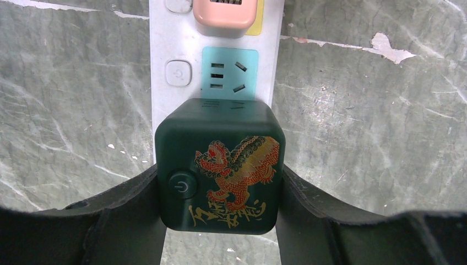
Q: Which way does the orange dragon have to go in the picture to reach the power strip? Up or down?
A: Up.
Q: right or left: which way should the power strip be moved, in this photo, to come into line with the gripper?
A: Right.
Q: In the direction the gripper is pointing, would moving 0.8 in leave the fingertips short of the power strip? (yes/no)
A: Yes.
